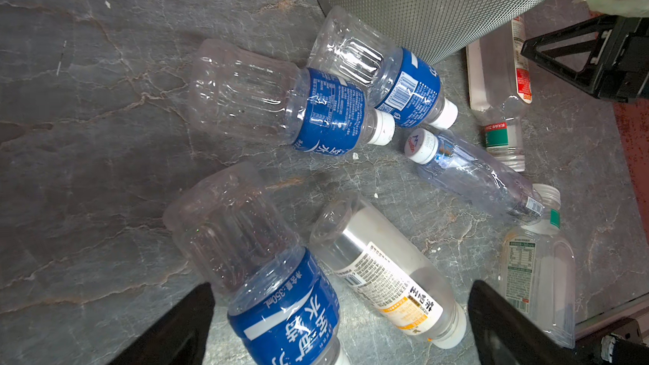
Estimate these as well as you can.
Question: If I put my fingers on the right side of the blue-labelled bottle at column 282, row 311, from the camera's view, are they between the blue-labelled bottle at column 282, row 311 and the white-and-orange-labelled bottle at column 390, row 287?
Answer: yes

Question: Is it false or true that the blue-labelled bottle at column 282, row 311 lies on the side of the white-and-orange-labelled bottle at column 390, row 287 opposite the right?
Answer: true

